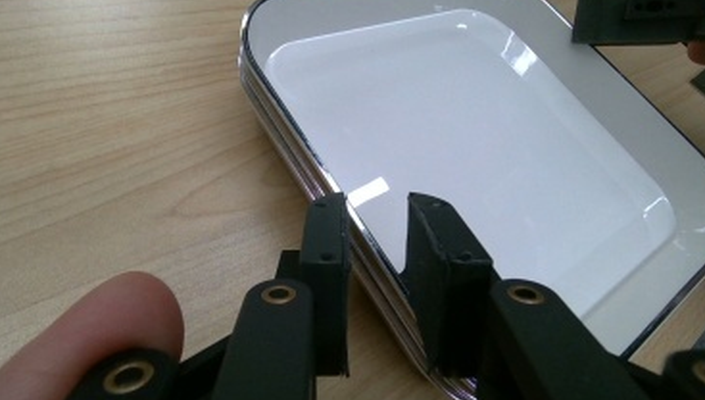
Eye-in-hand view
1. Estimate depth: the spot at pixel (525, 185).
17.2 cm.
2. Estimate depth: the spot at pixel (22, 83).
13.2 cm.
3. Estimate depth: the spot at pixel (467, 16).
20.8 cm.
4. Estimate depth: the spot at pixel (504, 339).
6.4 cm.
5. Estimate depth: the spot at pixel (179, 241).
12.2 cm.
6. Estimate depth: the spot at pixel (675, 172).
18.7 cm.
